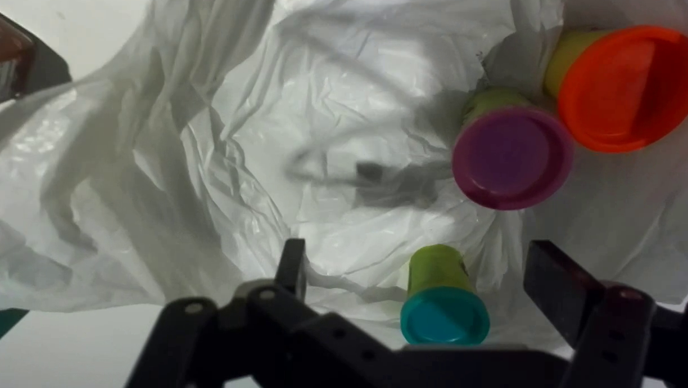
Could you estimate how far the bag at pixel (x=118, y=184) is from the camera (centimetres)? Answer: 18.8 centimetres from the camera.
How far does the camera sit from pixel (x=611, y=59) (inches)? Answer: Its depth is about 6.5 inches.
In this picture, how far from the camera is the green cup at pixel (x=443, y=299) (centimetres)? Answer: Looks like 22.8 centimetres.
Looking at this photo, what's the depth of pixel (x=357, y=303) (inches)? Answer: Depth: 10.7 inches.
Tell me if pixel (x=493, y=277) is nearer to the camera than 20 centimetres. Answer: No
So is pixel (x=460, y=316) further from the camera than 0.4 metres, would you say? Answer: No
